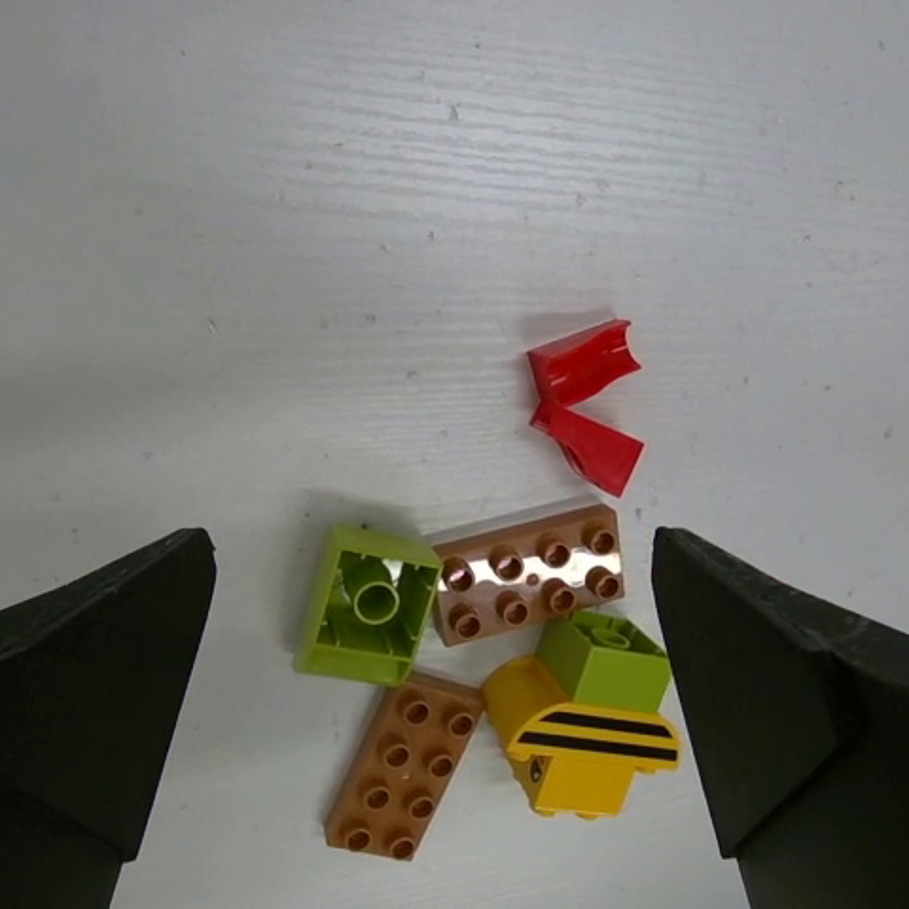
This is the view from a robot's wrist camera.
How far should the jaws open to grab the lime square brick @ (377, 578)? Approx. 34 millimeters.
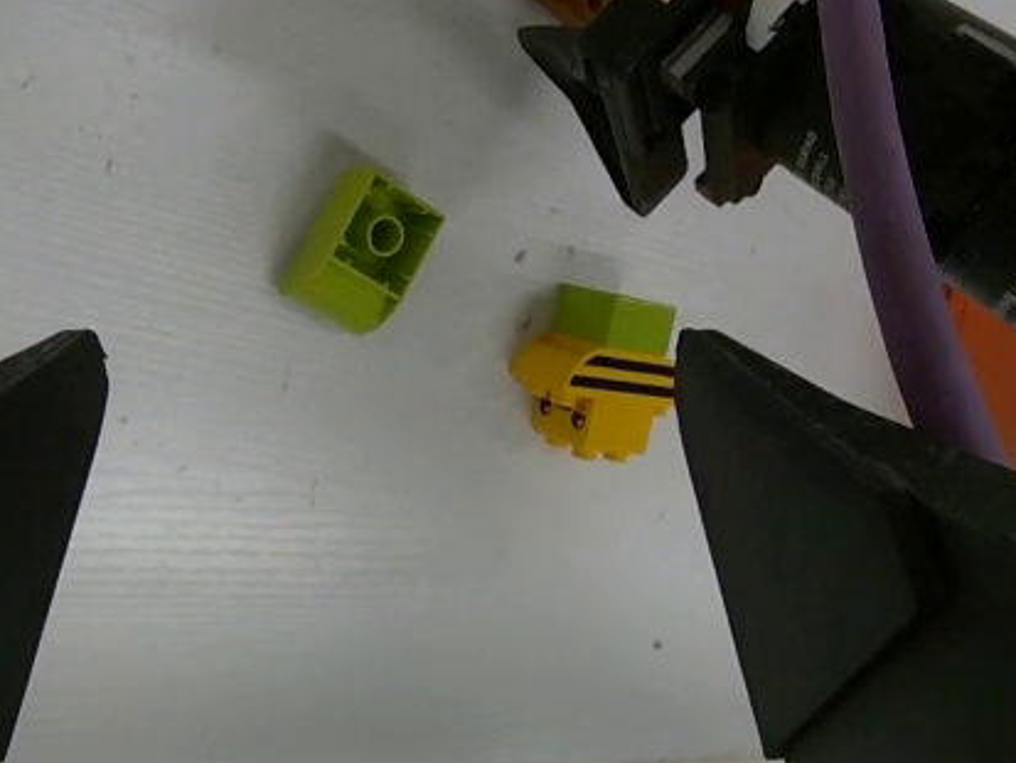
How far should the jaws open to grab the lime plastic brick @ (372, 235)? Approx. 35 millimeters.
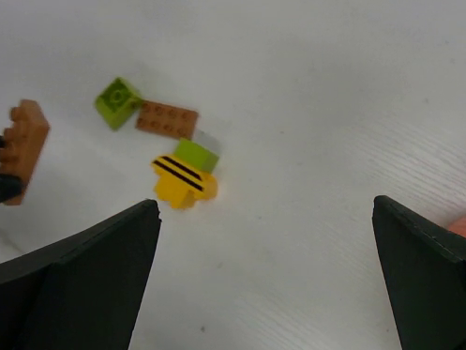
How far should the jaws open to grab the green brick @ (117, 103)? Approx. 45 millimeters.
